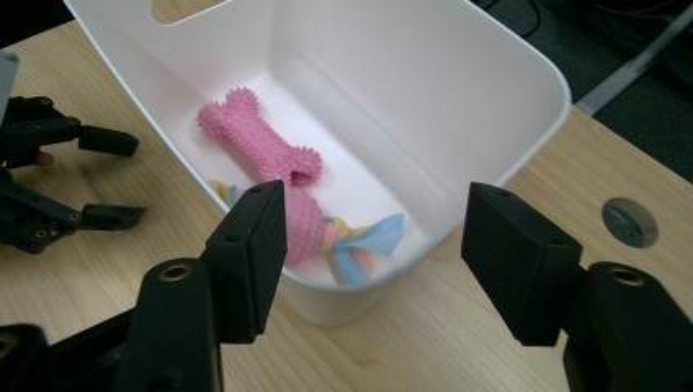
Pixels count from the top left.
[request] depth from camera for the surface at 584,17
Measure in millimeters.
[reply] approx. 1541 mm
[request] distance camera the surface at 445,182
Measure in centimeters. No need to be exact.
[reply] approx. 30 cm
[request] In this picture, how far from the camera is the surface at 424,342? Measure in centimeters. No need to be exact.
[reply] approx. 26 cm
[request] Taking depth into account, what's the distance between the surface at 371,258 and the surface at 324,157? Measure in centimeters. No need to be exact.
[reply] approx. 10 cm
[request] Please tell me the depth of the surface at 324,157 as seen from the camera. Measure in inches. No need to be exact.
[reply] approx. 13 in
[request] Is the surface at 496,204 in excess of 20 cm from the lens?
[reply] no
